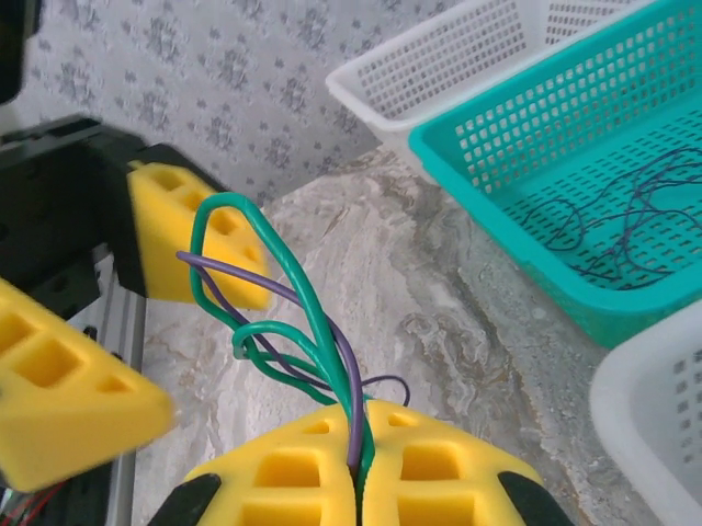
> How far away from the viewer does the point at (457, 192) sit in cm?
It's roughly 30.7cm from the lens.
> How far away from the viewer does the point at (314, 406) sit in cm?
It's roughly 35.0cm from the lens.
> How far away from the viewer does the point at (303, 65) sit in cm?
It's roughly 57.6cm from the lens.
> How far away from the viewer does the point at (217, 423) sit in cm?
It's roughly 37.2cm from the lens.
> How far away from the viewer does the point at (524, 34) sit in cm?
It's roughly 62.1cm from the lens.
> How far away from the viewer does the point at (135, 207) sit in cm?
It's roughly 15.1cm from the lens.
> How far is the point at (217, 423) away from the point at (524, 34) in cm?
About 65.2cm, straight-line.
